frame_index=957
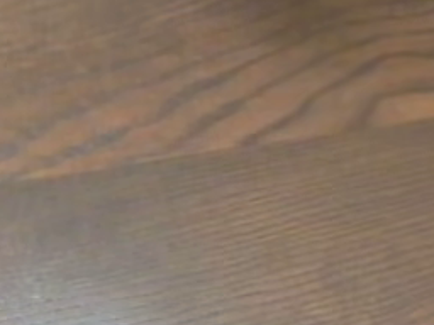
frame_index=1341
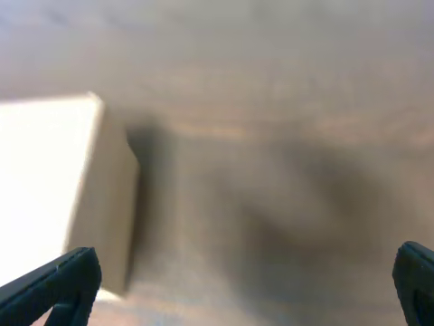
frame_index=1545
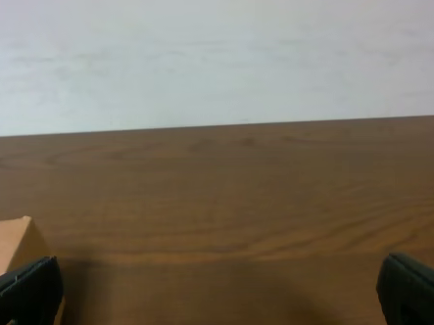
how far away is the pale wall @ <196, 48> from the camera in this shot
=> The image puts the pale wall @ <196, 48> at a depth of 0.550 m.
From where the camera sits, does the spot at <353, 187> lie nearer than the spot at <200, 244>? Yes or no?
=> no
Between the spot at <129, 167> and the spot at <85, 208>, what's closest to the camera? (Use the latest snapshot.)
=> Weighing the spot at <129, 167> against the spot at <85, 208> for camera distance, the nearer is the spot at <85, 208>.
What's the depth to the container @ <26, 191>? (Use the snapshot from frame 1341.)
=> The container @ <26, 191> appears at a camera distance of 0.193 m.
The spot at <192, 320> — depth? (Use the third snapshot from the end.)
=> Seen from the camera, the spot at <192, 320> lies at a depth of 0.334 m.
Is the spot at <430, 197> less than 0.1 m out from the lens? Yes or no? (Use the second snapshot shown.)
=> no
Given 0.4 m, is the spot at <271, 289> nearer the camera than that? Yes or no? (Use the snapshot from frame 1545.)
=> yes
